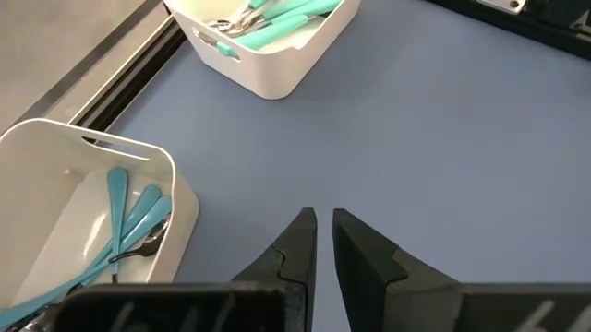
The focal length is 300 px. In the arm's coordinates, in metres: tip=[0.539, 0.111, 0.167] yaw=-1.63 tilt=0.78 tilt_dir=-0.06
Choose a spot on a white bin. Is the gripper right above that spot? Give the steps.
White bin: at (54, 166)
Where the gripper would land: (311, 269)
Gap right in the picture ≈ -0.221 m
Gap up in the picture ≈ 0.080 m
Picture right, in the arm's axes = (cos(yaw), sin(yaw)) = (cos(-1.63), sin(-1.63)) = (-0.059, -0.998)
Picture up, in the arm's axes = (-sin(yaw), cos(yaw)) = (0.998, -0.059)
Move = gap right * picture right + gap up * picture up = -0.221 * (-0.059, -0.998) + 0.080 * (0.998, -0.059) = (0.093, 0.216) m
Target = tip + move = (0.539, 0.111) + (0.093, 0.216) = (0.632, 0.327) m
Length of the move = sqrt(0.093^2 + 0.216^2) = 0.235 m
Lined up (within 0.02 m)? 0.235 >= 0.02, so no
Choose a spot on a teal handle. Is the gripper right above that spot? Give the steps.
Teal handle: at (117, 181)
Where the gripper would land: (311, 269)
Gap right in the picture ≈ -0.178 m
Gap up in the picture ≈ 0.077 m
Picture right, in the arm's axes = (cos(yaw), sin(yaw)) = (cos(-1.63), sin(-1.63)) = (-0.059, -0.998)
Picture up, in the arm's axes = (-sin(yaw), cos(yaw)) = (0.998, -0.059)
Move = gap right * picture right + gap up * picture up = -0.178 * (-0.059, -0.998) + 0.077 * (0.998, -0.059) = (0.087, 0.173) m
Target = tip + move = (0.539, 0.111) + (0.087, 0.173) = (0.626, 0.284) m
Length of the move = sqrt(0.087^2 + 0.173^2) = 0.194 m
Lined up (within 0.02 m)? 0.194 >= 0.02, so no
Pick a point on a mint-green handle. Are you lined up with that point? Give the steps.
Mint-green handle: at (270, 33)
Where the gripper would land: (311, 269)
Gap right in the picture ≈ -0.041 m
Gap up in the picture ≈ 0.245 m
Picture right, in the arm's axes = (cos(yaw), sin(yaw)) = (cos(-1.63), sin(-1.63)) = (-0.059, -0.998)
Picture up, in the arm's axes = (-sin(yaw), cos(yaw)) = (0.998, -0.059)
Move = gap right * picture right + gap up * picture up = -0.041 * (-0.059, -0.998) + 0.245 * (0.998, -0.059) = (0.247, 0.026) m
Target = tip + move = (0.539, 0.111) + (0.247, 0.026) = (0.786, 0.137) m
Length of the move = sqrt(0.247^2 + 0.026^2) = 0.248 m
Lined up (within 0.02 m)? 0.248 >= 0.02, so no
